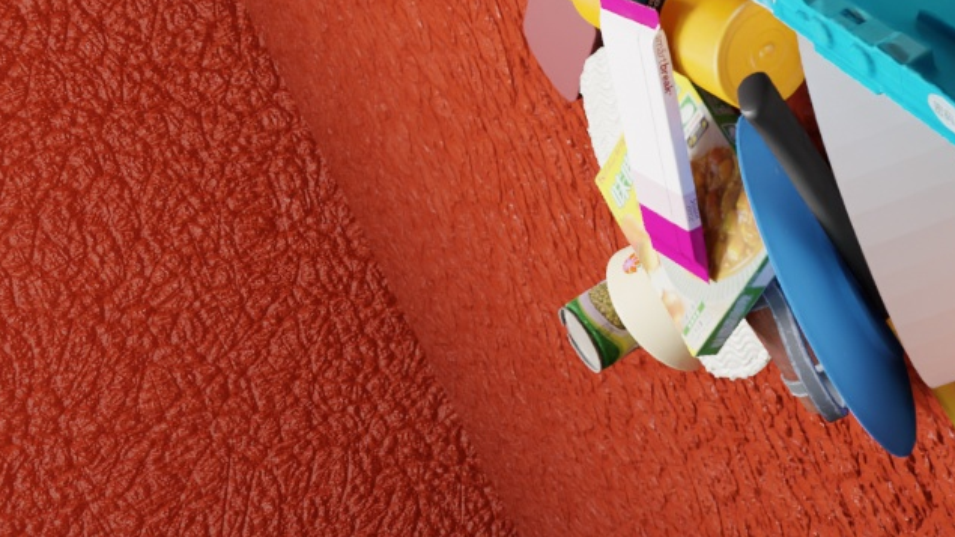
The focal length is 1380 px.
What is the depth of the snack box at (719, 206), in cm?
94.8
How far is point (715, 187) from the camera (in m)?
1.024
